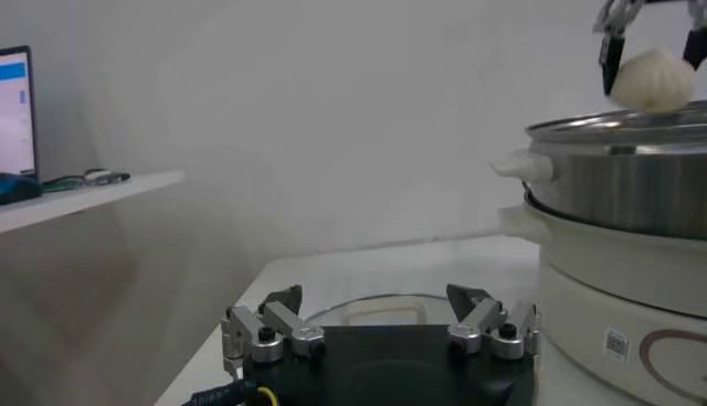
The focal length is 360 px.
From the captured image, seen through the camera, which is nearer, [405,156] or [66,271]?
[405,156]

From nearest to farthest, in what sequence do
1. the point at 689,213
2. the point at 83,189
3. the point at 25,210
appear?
1. the point at 689,213
2. the point at 25,210
3. the point at 83,189

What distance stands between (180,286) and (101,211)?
22.8 centimetres

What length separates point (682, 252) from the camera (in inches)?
9.22

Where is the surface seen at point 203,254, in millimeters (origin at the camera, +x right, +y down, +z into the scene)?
(-325, 102, 768)

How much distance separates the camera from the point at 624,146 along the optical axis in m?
0.245

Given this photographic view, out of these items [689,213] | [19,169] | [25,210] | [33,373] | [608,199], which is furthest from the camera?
[33,373]

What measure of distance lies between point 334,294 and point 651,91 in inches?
17.91

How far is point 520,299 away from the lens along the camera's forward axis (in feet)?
1.530

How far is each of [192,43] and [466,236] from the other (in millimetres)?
641

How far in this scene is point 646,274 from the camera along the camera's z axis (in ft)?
0.837

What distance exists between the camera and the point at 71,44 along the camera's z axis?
0.692 metres

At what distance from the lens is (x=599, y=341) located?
29.4cm

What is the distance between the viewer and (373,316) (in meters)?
0.360

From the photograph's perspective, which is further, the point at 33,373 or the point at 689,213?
the point at 33,373

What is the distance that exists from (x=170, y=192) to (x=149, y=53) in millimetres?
269

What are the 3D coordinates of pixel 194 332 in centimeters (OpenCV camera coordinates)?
(-36.5, 28.4, 81.2)

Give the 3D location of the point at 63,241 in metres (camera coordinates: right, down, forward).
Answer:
(-0.642, 0.076, 0.784)

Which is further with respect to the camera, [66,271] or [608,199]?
[66,271]

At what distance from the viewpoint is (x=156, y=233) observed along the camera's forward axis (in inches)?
30.15

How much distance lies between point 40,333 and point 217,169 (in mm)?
606

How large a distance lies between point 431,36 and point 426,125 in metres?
0.153

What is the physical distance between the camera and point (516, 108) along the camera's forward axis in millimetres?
656
